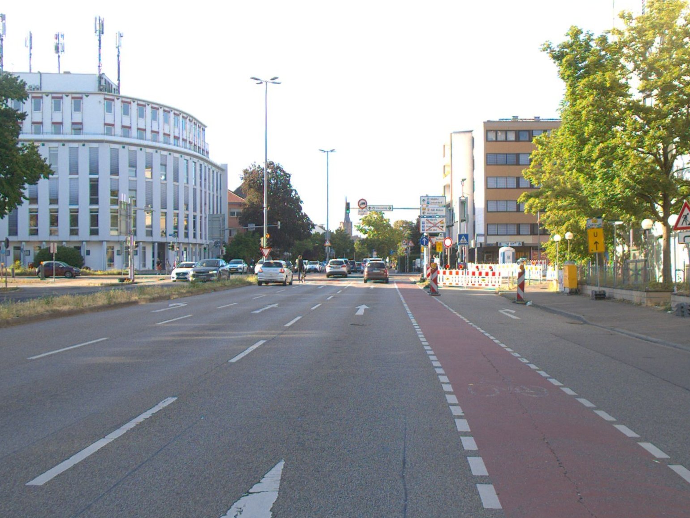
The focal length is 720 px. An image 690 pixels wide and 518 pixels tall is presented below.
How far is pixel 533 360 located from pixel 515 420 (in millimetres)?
4483

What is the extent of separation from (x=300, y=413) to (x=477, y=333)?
891 cm

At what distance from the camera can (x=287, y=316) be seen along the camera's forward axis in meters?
19.8

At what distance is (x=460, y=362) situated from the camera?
11.0 m

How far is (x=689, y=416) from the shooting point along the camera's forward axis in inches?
285

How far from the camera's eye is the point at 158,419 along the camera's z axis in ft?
23.0

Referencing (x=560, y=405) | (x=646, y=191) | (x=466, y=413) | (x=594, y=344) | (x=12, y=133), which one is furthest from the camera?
(x=12, y=133)

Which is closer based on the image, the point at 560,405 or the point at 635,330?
the point at 560,405

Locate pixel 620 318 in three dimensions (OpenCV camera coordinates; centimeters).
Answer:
(769, 156, 1995)

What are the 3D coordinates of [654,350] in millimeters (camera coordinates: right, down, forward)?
(5600, 1571, 12905)

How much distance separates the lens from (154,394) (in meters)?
8.24

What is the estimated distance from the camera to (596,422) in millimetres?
6989

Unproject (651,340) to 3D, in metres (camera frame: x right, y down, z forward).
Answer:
(6.44, 1.62, 14.98)

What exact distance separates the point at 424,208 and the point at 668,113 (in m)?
30.4

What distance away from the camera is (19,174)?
40376 millimetres

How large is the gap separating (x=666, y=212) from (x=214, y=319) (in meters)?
16.3

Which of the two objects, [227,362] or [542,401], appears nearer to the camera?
[542,401]

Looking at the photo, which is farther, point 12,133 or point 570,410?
point 12,133

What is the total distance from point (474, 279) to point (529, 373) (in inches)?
1316

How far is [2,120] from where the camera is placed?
3801 centimetres

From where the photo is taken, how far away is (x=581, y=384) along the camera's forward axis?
916 cm

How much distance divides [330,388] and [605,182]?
18561 millimetres

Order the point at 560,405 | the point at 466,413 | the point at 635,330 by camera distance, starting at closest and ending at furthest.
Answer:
1. the point at 466,413
2. the point at 560,405
3. the point at 635,330
